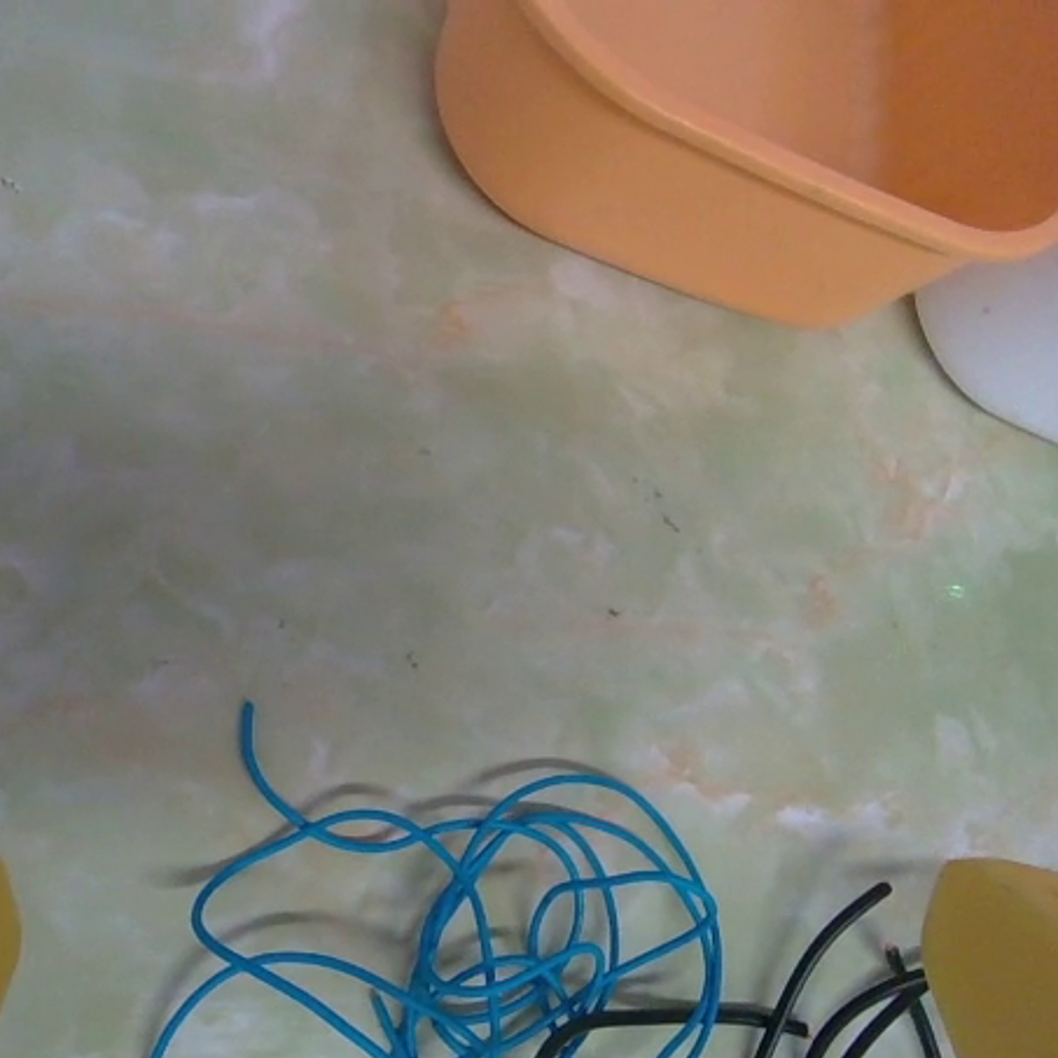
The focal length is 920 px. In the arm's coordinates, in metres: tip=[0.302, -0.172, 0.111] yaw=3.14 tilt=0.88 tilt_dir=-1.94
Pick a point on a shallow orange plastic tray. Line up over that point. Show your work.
Shallow orange plastic tray: at (792, 162)
Where the gripper would land: (279, 840)
Gap right in the picture: about 0.080 m
Gap up in the picture: about 0.131 m
Picture right, in the arm's axes = (cos(yaw), sin(yaw)) = (cos(3.14), sin(3.14)) = (-1.000, 0.002)
Picture up, in the arm's axes = (-sin(yaw), cos(yaw)) = (-0.002, -1.000)
Move = gap right * picture right + gap up * picture up = 0.080 * (-1.000, 0.002) + 0.131 * (-0.002, -1.000) = (-0.080, -0.131) m
New position = tip + move = (0.302, -0.172) + (-0.080, -0.131) = (0.222, -0.303) m
Length of the move = sqrt((-0.080)^2 + (-0.131)^2) = 0.153 m
Lined up already (within 0.02 m)? 0.153 >= 0.02, so no
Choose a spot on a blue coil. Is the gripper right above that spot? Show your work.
Blue coil: at (461, 1026)
Where the gripper would land: (279, 840)
Gap right in the picture: about 0.035 m
Gap up in the picture: about -0.033 m
Picture right, in the arm's axes = (cos(yaw), sin(yaw)) = (cos(3.14), sin(3.14)) = (-1.000, 0.002)
Picture up, in the arm's axes = (-sin(yaw), cos(yaw)) = (-0.002, -1.000)
Move = gap right * picture right + gap up * picture up = 0.035 * (-1.000, 0.002) + (-0.033) * (-0.002, -1.000) = (-0.035, 0.033) m
New position = tip + move = (0.302, -0.172) + (-0.035, 0.033) = (0.267, -0.139) m
Length of the move = sqrt((-0.035)^2 + 0.033^2) = 0.048 m
Lined up (within 0.02 m)? 0.048 >= 0.02, so no
